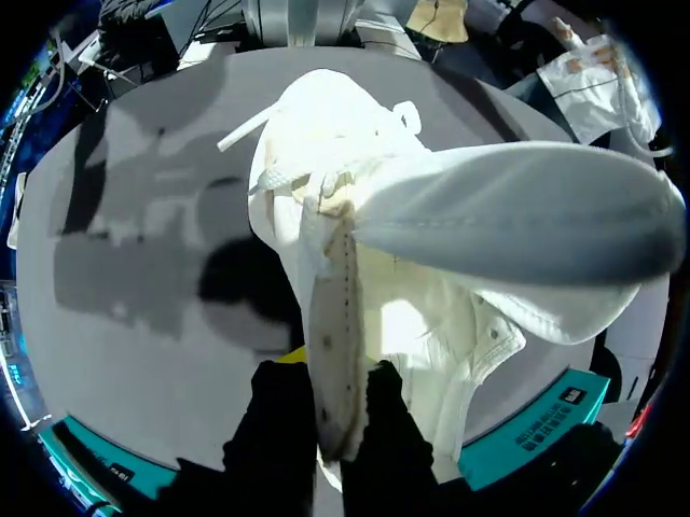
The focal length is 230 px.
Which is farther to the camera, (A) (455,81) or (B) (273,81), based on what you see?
(A) (455,81)

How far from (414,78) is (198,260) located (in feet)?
1.19

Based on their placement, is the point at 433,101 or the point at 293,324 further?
the point at 433,101

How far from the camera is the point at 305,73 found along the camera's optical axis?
0.712 feet

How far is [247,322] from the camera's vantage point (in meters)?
0.19

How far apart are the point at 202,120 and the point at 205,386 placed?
0.29m

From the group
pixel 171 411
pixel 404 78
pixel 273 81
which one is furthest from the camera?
pixel 404 78

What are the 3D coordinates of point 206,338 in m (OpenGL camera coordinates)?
(-0.126, -0.077, -0.183)

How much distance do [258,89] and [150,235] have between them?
0.21 m

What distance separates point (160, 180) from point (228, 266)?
5.28 inches

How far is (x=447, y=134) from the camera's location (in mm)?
239

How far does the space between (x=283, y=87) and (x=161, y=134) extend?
163mm

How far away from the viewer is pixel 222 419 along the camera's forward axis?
0.18m

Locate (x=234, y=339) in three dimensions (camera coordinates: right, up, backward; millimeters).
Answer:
(-96, -76, -188)

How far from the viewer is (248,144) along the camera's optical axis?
20.2 centimetres

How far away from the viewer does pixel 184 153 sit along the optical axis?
0.625 ft

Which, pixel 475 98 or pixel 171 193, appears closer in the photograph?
pixel 171 193

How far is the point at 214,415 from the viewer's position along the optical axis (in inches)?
6.91

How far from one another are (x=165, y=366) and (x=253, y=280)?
14.8 cm

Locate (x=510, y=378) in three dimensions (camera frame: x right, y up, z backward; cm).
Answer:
(25.8, -18.0, -23.2)

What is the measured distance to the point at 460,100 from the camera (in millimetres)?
252

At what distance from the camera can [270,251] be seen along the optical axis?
0.20 meters

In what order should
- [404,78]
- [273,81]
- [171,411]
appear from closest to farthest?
[171,411] → [273,81] → [404,78]
